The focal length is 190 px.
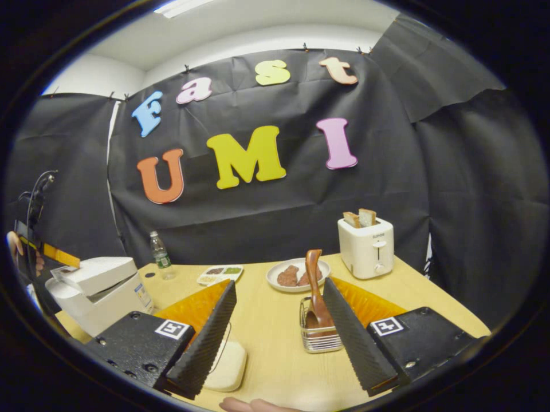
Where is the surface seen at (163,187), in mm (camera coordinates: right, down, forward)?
(-602, -117, 867)

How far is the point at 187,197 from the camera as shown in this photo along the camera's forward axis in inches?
34.88

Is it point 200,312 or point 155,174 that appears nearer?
point 200,312

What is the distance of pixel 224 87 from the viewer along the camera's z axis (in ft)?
2.721

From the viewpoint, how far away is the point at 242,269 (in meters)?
0.654

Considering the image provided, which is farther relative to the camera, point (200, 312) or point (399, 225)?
point (399, 225)

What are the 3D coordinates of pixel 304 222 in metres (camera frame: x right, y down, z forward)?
(0.143, 0.089, 0.884)

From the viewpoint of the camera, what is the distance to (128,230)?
0.854 m

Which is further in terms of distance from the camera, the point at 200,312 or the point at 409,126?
the point at 409,126

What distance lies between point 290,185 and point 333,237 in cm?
35.8

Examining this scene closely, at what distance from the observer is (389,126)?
30.48 inches

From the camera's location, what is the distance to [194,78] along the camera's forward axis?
798mm

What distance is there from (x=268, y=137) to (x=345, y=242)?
0.658 meters

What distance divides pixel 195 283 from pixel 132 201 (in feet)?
2.304

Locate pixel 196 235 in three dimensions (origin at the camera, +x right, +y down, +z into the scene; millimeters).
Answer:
(-418, 176, 909)

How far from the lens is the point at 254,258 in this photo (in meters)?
0.926

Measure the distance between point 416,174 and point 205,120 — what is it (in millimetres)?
1179

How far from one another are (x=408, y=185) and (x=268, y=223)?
0.779 m

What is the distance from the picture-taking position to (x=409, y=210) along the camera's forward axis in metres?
0.797

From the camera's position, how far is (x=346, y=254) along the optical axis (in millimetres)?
548

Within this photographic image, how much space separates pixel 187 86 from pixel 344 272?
4.390 ft
